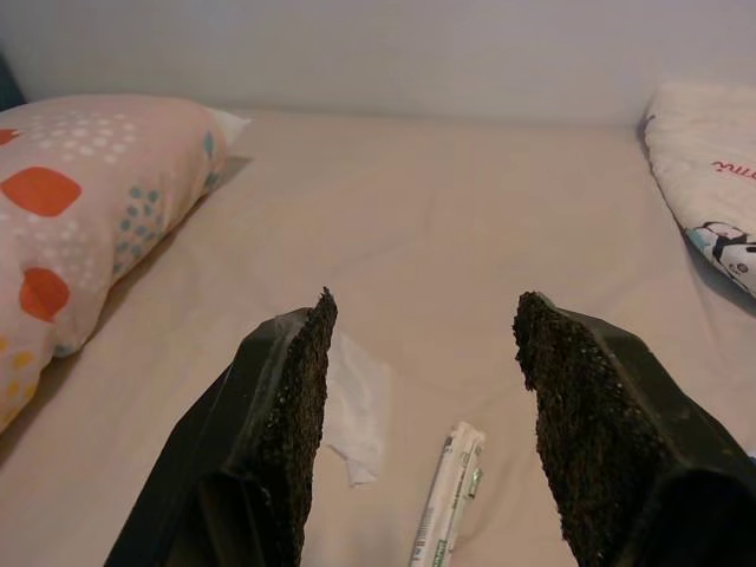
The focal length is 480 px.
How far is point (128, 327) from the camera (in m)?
0.54
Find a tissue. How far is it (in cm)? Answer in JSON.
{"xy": [353, 406], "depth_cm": 45.3}
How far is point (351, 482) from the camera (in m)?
0.41
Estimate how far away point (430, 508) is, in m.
0.38
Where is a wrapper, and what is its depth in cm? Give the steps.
Pixel: (447, 503)
Endpoints: (429, 492), (466, 503)
Size in the image = √((466 - 429)² + (503 - 492)²) = 39 px
True size ≈ 3.0 cm
Distance from the camera = focal length · true size / size in the image = 480 · 3.0 / 39 = 36.9 cm
